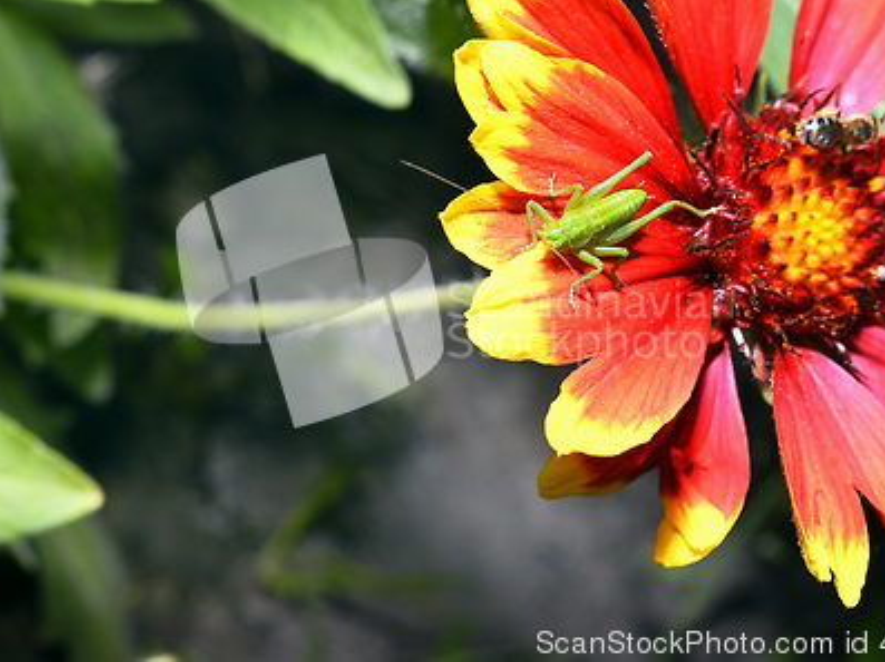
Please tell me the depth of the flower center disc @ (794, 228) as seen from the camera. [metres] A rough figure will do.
0.11 m

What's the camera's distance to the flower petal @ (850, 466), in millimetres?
96 mm

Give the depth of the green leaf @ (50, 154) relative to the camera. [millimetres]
152 mm

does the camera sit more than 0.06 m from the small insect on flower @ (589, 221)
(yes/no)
yes

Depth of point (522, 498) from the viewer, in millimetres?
198 mm

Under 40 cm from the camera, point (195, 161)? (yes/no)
yes

